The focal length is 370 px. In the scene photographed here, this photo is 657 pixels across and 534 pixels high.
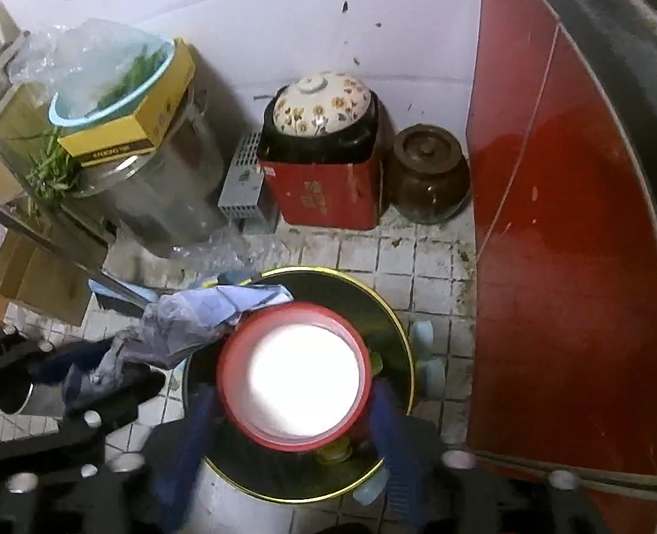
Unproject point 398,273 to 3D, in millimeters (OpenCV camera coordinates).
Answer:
(174, 14, 913)

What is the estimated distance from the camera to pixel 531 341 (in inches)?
15.06

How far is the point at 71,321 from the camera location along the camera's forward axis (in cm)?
98.5

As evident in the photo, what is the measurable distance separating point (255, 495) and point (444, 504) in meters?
0.306

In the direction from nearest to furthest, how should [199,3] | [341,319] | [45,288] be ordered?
[341,319] → [199,3] → [45,288]

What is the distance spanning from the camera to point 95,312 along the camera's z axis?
101.5 cm

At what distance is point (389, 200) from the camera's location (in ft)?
3.126

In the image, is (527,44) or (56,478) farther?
(527,44)

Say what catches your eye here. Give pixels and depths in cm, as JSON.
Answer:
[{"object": "wrapper", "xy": [196, 315], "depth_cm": 17.2}, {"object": "red-rimmed round container", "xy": [302, 375], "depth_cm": 12.0}]

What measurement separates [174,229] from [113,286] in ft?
1.101

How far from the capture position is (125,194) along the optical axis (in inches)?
29.12

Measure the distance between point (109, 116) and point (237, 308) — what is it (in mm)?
639

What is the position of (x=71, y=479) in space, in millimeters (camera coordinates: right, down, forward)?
(-60, 49, 60)

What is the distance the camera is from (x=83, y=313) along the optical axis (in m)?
1.025

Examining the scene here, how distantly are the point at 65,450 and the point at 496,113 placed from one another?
71.7 cm

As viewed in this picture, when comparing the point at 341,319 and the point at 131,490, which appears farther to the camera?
the point at 341,319

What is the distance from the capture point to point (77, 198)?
753mm

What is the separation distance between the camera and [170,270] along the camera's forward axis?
3.355ft
